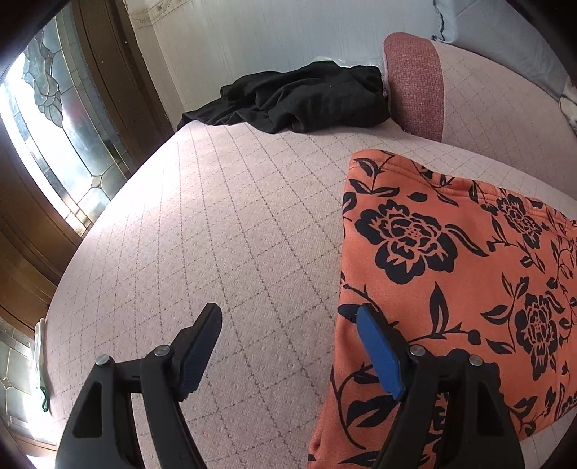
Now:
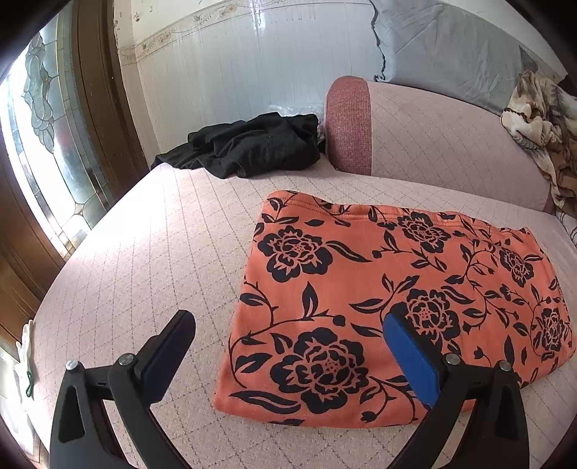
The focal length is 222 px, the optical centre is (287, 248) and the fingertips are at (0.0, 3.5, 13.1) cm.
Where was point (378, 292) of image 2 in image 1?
[502, 297]
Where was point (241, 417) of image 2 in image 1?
out of view
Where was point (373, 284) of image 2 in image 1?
[496, 286]
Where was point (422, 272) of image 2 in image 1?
[529, 272]
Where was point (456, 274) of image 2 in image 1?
[552, 276]
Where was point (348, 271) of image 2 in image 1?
[472, 268]
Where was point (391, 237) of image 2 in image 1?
[498, 225]
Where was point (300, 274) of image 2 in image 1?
[426, 272]
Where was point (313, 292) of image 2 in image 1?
[441, 298]
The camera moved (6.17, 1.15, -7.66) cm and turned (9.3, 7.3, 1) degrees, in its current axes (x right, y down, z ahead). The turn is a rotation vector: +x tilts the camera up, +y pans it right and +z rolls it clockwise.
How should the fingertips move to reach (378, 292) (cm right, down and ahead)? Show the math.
Same point in image 1: (502, 297)
Lens distortion: too large to triangulate
Depth: about 18.9 cm
Right of the camera: about 8.4 cm
Down from the camera: about 4.1 cm
From the fingertips = (right, down, depth) - fingertips = (8.4, 4.1, 18.9) - (0.0, 3.5, 13.1) = (8.4, 0.6, 5.8) cm
If I closed now, would that point be between the fingertips? no
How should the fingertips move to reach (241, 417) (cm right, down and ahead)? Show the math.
Same point in image 1: out of view, so can't triangulate
Depth: about 14.0 cm
Right of the camera: about -3.9 cm
Down from the camera: about 14.0 cm
From the fingertips = (right, down, depth) - fingertips = (-3.9, 14.0, 14.0) - (0.0, 3.5, 13.1) = (-3.9, 10.5, 0.9) cm
If I closed now, would that point be between the fingertips? no
